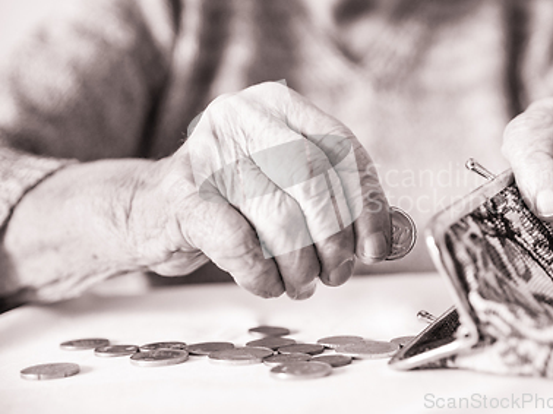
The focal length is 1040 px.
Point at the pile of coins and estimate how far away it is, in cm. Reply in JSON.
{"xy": [234, 356], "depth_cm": 41.3}
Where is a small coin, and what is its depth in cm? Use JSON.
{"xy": [369, 350], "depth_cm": 41.8}
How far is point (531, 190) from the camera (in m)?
0.43
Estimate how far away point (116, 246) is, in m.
0.49
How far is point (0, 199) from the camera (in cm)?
51.1
